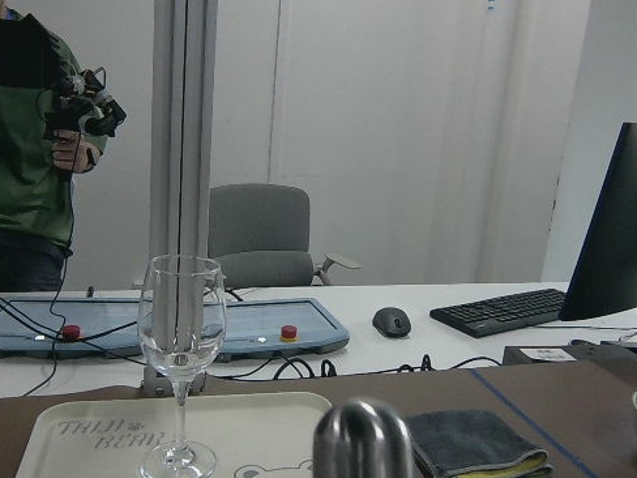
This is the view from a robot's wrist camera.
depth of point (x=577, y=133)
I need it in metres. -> Its depth is about 2.314 m.
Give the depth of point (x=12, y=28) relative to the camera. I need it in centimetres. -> 111.9 cm or so.
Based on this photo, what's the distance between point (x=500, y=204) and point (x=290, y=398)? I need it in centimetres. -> Roughly 210.2 cm in a straight line.
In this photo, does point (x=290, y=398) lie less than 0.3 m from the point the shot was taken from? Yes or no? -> No.
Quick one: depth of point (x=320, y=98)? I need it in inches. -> That's 105.9 in.
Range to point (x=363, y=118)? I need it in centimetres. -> 276.1 cm, roughly.
